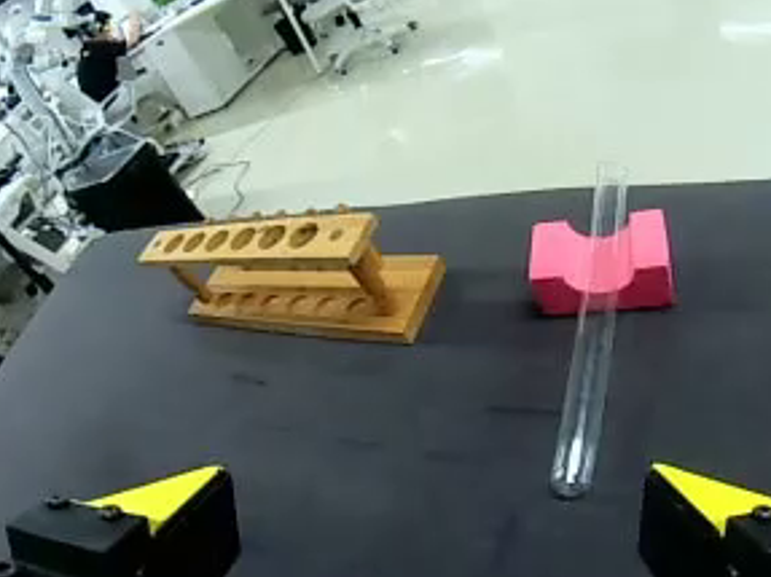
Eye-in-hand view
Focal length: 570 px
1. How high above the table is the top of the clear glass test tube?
It reaches 4 cm.
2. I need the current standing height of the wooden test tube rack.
Its top is 8 cm up.
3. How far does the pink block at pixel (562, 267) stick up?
Its top is 4 cm up.
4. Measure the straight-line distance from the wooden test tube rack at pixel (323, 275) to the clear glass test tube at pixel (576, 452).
Best guess: 24 cm.
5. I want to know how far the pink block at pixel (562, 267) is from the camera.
The pink block at pixel (562, 267) sits about 32 cm away.
